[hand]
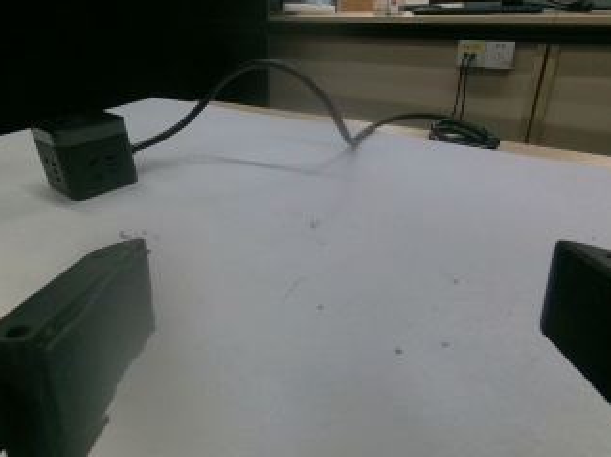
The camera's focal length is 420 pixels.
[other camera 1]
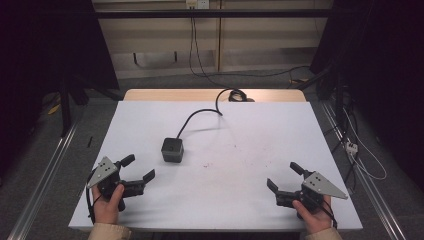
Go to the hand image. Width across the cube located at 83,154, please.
Approximately 2.7 inches.
